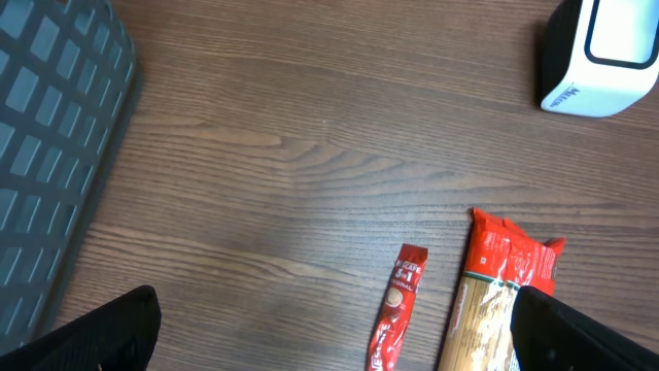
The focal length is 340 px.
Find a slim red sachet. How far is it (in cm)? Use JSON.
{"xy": [385, 345], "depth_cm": 30.5}
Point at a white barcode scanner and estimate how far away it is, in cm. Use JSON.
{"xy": [600, 66], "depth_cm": 32.1}
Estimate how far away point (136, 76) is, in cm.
34.8
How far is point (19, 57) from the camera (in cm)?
21.0
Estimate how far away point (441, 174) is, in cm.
35.5
